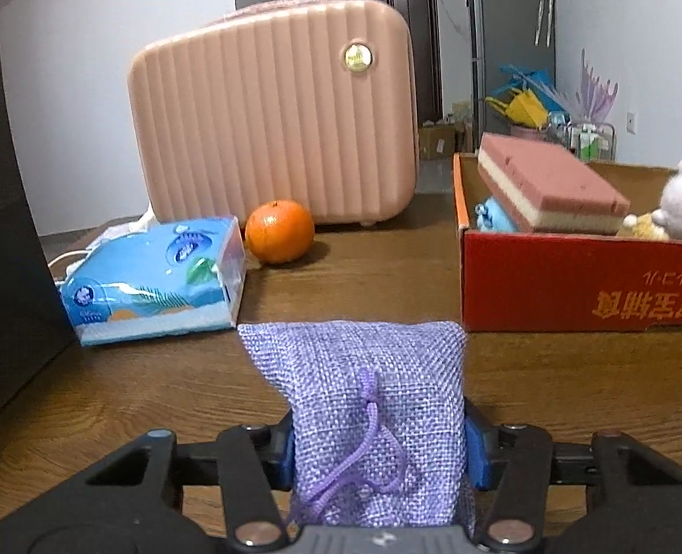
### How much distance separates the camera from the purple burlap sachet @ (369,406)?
4.6 inches.

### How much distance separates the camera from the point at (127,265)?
11.7 inches.

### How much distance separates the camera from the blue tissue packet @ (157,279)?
11.3 inches.

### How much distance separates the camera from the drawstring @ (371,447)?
4.4 inches.

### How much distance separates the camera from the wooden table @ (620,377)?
8.2 inches.

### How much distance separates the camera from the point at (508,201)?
10.3 inches.

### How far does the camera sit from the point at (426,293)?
12.7 inches.

